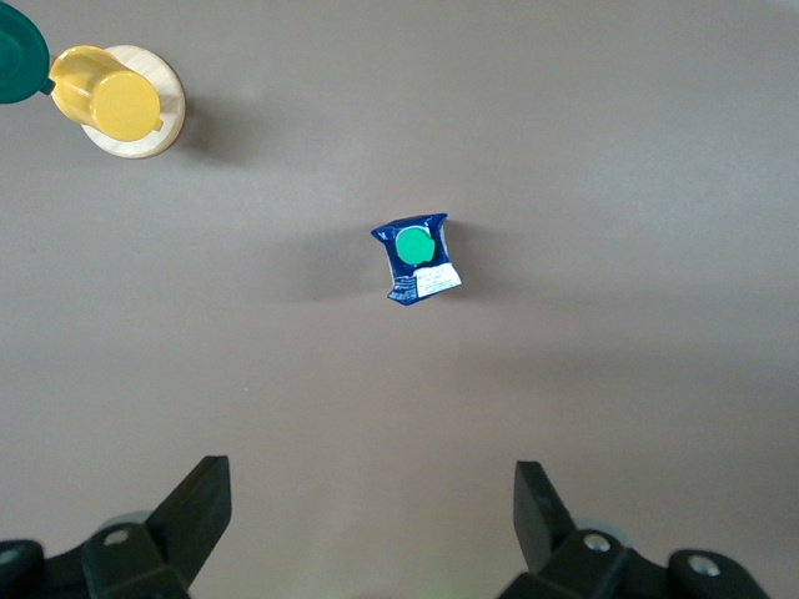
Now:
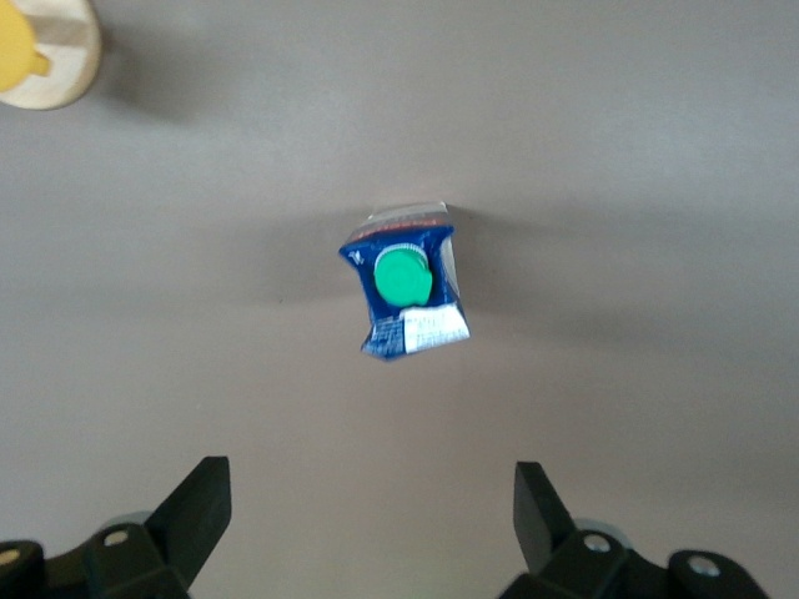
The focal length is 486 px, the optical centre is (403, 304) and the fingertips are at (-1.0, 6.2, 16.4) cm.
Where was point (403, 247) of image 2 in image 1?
[414, 227]
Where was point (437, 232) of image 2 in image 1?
[436, 217]
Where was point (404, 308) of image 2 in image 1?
[416, 268]
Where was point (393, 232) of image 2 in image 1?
[407, 219]
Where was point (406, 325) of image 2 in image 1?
[418, 280]
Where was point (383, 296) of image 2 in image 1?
[402, 259]
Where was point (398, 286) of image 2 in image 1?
[412, 251]
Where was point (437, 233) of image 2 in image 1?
[436, 218]
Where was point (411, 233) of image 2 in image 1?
[419, 219]
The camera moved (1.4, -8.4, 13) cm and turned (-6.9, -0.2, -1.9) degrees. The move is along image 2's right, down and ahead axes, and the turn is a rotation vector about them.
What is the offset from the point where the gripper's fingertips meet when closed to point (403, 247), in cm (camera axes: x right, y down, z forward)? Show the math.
In image 1: (414, 227)
Lens distortion: small
Corrected for the turn = (414, 227) rotated by (6.9, 0.2, 1.9) degrees = (420, 166)
Disparity in y = 166 − 247 = -81 px
Pixels from centre = 166 − 304 = -138 px
Depth = (focal length × move down − pixels from centre × move ahead) / disparity = (486 × (-8.4) − (-138) × 13) / (-81) = (-4082.4 − (-1794)) / (-81) = -2288.4 / (-81) = 28.3 cm
Right of the camera = (x − centre x) × depth / focal length = (403 − 403) × 28.3 / 486 = 0.0 cm
Down from the camera = (y − centre y) × depth / focal length = (247 − 304) × 28.3 / 486 = -3.3 cm
Offset = (right, down, depth) − fingertips = (0.0, -3.3, 28.3) − (-1.0, 6.2, 16.4) = (1.0, -9.5, 11.9) cm
Would the fingertips close on that exact spot? no
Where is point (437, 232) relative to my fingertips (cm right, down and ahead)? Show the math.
In image 1: (436, 217)
Lens distortion: small
Corrected for the turn = (436, 217) rotated by (6.9, 0.2, 1.9) degrees = (443, 156)
Disparity in y = 156 − 232 = -76 px
Pixels from centre = 156 − 304 = -148 px
Depth = (focal length × move down − pixels from centre × move ahead) / disparity = (486 × (-8.4) − (-148) × 13) / (-76) = (-4082.4 − (-1924)) / (-76) = -2158.4 / (-76) = 28.4 cm
Right of the camera = (x − centre x) × depth / focal length = (437 − 403) × 28.4 / 486 = 2.0 cm
Down from the camera = (y − centre y) × depth / focal length = (232 − 304) × 28.4 / 486 = -4.2 cm
Offset = (right, down, depth) − fingertips = (2.0, -4.2, 28.4) − (-1.0, 6.2, 16.4) = (3.0, -10.4, 12.0) cm
Would the fingertips close on that exact spot? no
